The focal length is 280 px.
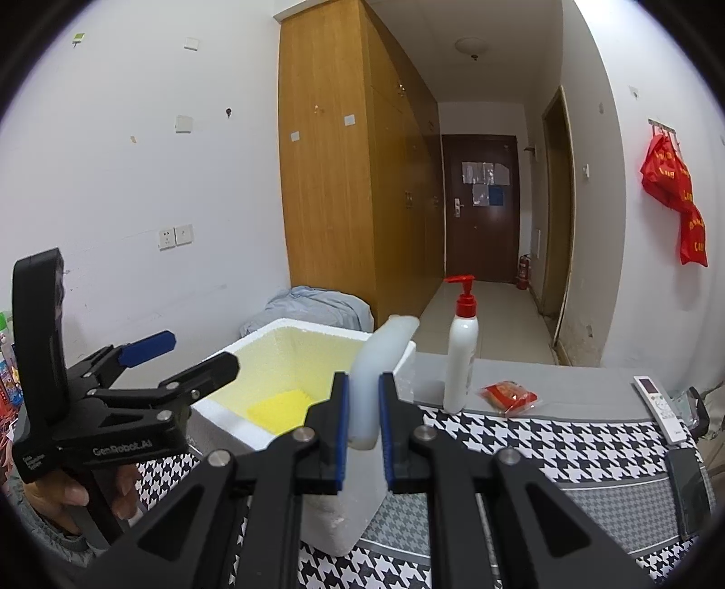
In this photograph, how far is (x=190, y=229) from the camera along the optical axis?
1.037 metres

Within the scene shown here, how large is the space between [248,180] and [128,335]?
3.236 feet

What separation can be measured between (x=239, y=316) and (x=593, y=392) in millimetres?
1491

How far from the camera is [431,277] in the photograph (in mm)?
2919

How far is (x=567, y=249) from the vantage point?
206.9 centimetres

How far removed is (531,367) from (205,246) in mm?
1324

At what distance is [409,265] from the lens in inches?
83.73

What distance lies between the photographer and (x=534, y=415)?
342 millimetres

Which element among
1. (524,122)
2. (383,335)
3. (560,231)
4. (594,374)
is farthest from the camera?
(524,122)

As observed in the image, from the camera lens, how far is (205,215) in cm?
109.9

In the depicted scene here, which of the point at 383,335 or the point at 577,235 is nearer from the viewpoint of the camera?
the point at 383,335

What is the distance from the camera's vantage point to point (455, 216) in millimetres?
3510

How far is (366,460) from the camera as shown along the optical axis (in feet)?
0.610

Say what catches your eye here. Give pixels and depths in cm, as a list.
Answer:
- table (544, 449): 27.8 cm
- white foam tube (376, 372): 12.8 cm

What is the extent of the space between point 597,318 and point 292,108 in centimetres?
212.5

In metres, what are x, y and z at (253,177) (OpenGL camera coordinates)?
(-0.605, 0.721, -1.322)

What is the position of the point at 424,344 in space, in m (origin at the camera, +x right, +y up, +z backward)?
(0.484, -0.280, -2.136)

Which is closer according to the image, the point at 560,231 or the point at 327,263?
the point at 327,263
